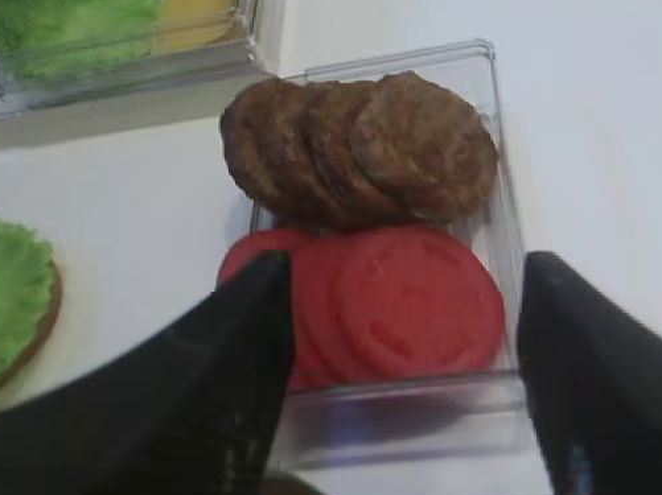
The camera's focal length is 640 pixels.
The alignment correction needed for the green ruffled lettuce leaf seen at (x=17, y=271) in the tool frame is 222 millimetres left and 125 millimetres down.
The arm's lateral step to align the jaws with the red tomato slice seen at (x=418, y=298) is 6 millimetres right.
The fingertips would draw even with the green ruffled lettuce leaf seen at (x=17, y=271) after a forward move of 221 millimetres.
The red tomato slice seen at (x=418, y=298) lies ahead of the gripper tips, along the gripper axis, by 154 millimetres.
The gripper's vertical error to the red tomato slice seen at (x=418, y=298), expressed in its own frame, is 102 millimetres down.
